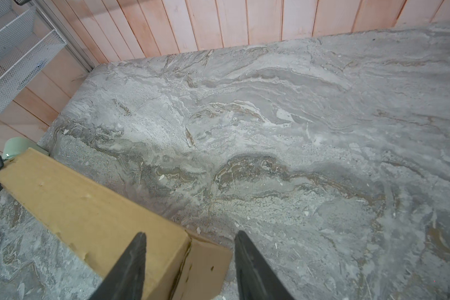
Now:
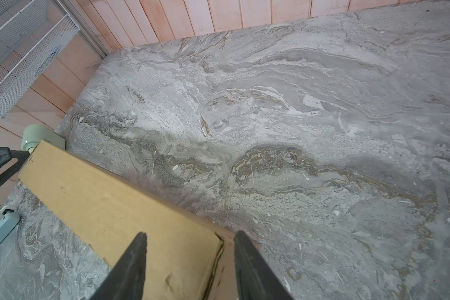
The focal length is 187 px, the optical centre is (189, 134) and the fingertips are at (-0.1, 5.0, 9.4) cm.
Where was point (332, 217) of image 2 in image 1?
[303, 217]
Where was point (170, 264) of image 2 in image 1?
[159, 266]
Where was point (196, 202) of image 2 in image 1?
[181, 210]
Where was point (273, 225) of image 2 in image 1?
[252, 227]
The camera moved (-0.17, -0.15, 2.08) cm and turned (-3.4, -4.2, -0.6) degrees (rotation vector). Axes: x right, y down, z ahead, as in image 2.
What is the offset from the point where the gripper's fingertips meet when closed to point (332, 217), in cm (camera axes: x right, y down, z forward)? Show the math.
Same point in image 1: (303, 217)
Lens distortion: small
With the camera's turn undone = (303, 217) rotated by (3.4, 4.2, 0.6) degrees = (319, 209)
Parallax in x = 319 − 332 = -13 px
Pixels from centre = 319 − 189 = 130 px
Depth = (focal length × move right − pixels from centre × move ahead) / parallax = (187 × (-0.17) − 130 × 2.08) / (-13) = (-31.79 − 270.4) / (-13) = -302.19 / (-13) = 23.2 cm
Right of the camera ≈ 17.9 cm
Down from the camera ≈ 9.6 cm
From the fingertips = (right, down, depth) − fingertips = (17.9, 9.6, 23.2) − (-0.1, 5.0, 9.4) = (18.0, 4.6, 13.8) cm
Would the fingertips close on that exact spot? no
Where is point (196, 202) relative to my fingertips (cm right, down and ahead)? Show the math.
Same point in image 1: (181, 210)
Lens distortion: small
With the camera's turn undone = (181, 210) rotated by (3.4, 4.2, 0.6) degrees = (194, 197)
Parallax in y = 197 − 202 = -5 px, too small to triangulate
Estimated depth ≈ 29.9 cm
Right of the camera ≈ 1.0 cm
Down from the camera ≈ 10.1 cm
From the fingertips = (right, down, depth) − fingertips = (1.0, 10.1, 29.9) − (-0.1, 5.0, 9.4) = (1.1, 5.1, 20.5) cm
Would the fingertips close on that exact spot? no
